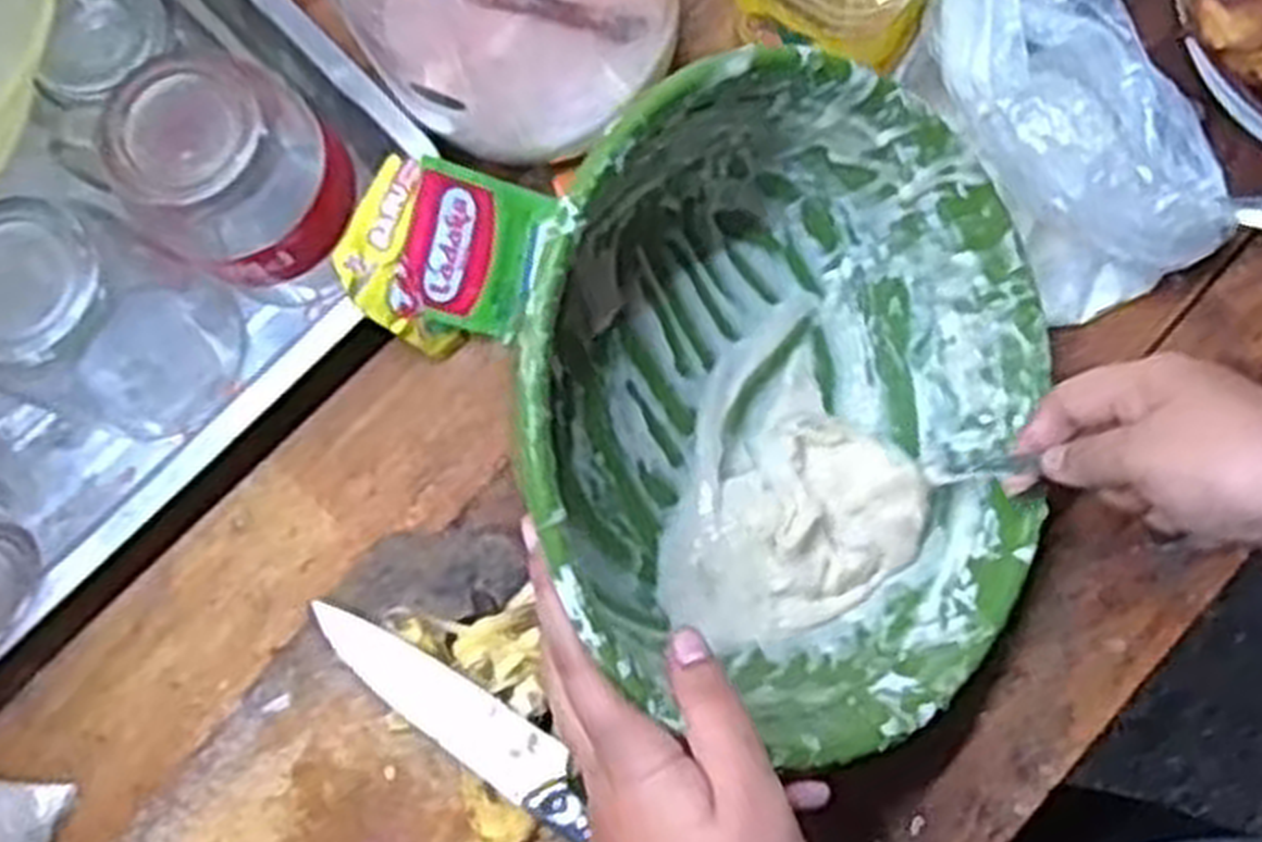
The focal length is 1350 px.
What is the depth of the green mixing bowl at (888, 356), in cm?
50.9
